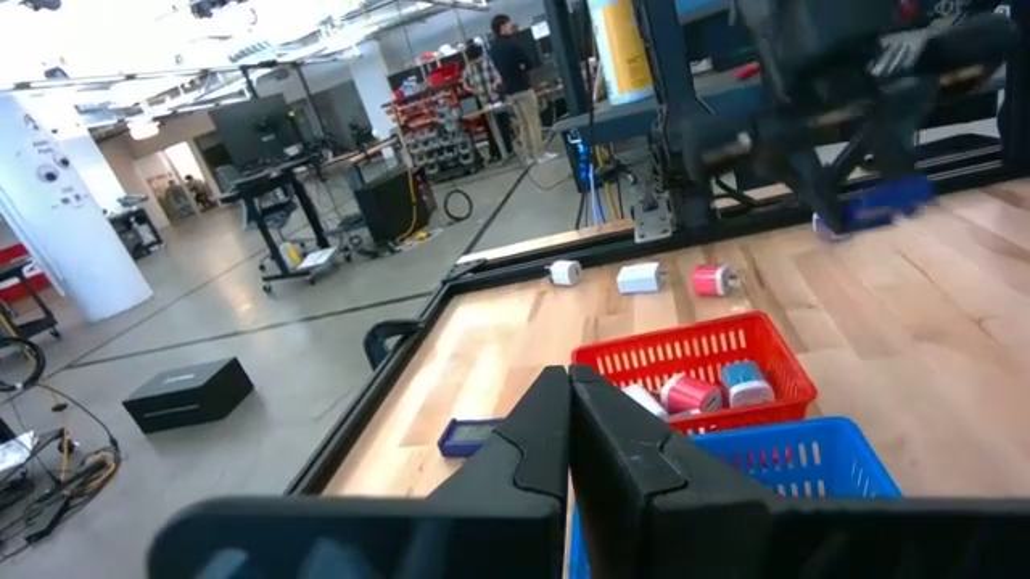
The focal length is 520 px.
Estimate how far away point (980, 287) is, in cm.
43.7
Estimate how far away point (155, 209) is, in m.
5.235
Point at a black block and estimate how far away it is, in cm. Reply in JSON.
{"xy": [190, 394], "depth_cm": 254.9}
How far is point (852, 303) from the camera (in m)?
0.474
